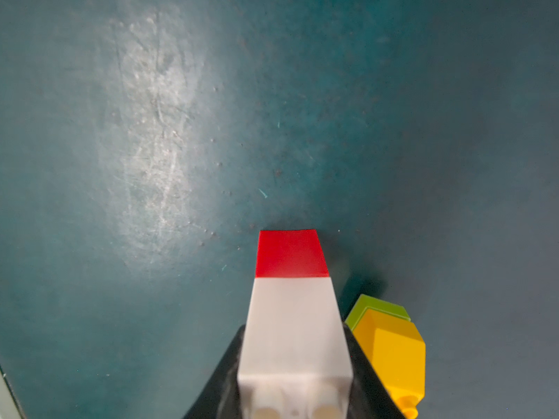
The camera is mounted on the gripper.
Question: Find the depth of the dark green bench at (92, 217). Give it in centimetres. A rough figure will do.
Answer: 12 centimetres.

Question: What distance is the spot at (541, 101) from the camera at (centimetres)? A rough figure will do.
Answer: 11 centimetres.

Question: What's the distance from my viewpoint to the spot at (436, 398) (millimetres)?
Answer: 198 millimetres.

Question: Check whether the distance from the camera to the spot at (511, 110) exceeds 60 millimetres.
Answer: Yes.

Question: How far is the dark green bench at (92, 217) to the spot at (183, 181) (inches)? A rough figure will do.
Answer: 2 inches.

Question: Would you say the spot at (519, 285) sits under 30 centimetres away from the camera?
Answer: Yes.

